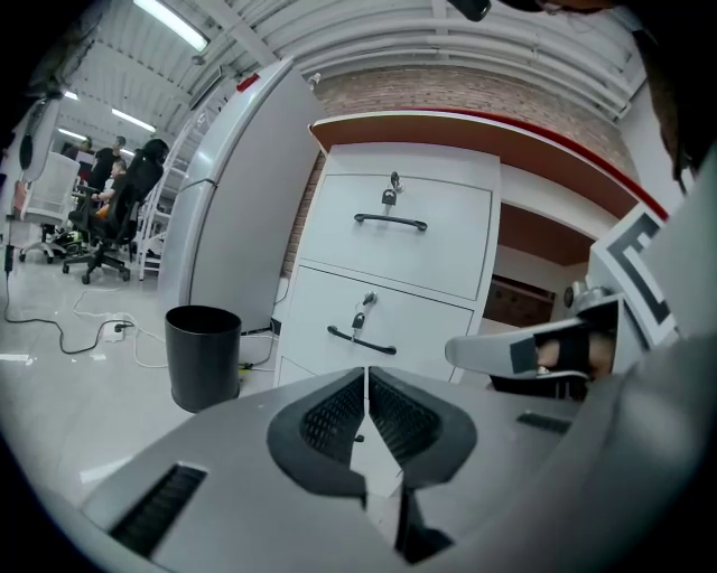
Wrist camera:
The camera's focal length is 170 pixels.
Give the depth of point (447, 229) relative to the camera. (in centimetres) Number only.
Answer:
22.8
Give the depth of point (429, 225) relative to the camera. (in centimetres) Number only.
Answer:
23.6
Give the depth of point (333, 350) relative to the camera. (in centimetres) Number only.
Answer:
27.5
